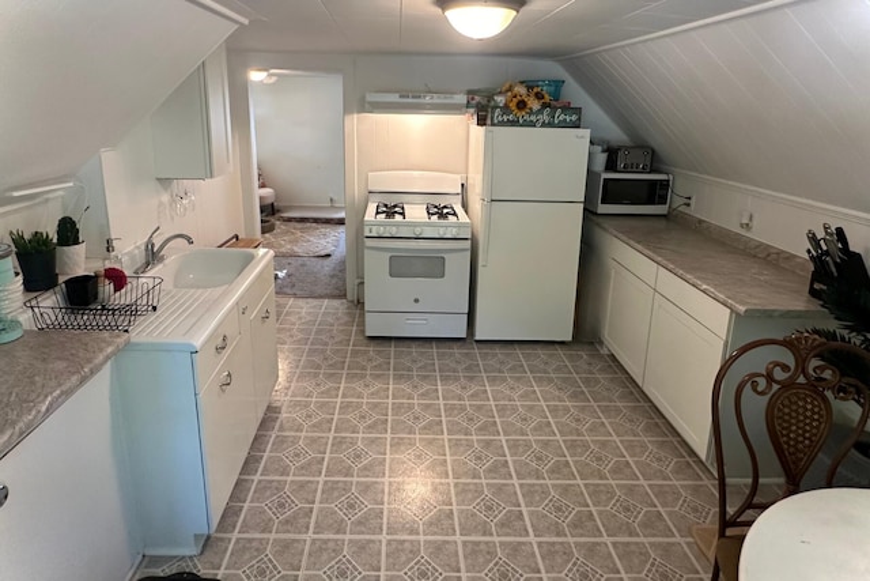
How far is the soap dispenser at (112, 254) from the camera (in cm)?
252.5
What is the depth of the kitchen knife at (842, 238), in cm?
242.4
